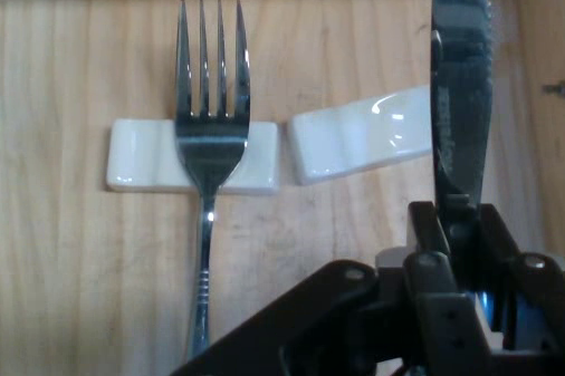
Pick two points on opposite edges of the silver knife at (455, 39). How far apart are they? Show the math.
Real size ≈ 1.4 cm
Edge pixels: (432, 39), (490, 39)
Size in pixels = 490 - 432 = 58 px
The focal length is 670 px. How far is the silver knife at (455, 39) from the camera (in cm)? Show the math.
Distance from the camera = focal length * real size / size in pixels = 670 * 1.4 / 58 = 16.2 cm
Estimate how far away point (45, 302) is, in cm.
29.7
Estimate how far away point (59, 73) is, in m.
0.318
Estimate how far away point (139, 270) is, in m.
0.302
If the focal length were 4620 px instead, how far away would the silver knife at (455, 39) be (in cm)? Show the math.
Distance from the camera = focal length * real size / size in pixels = 4620 * 1.4 / 58 = 111.5 cm
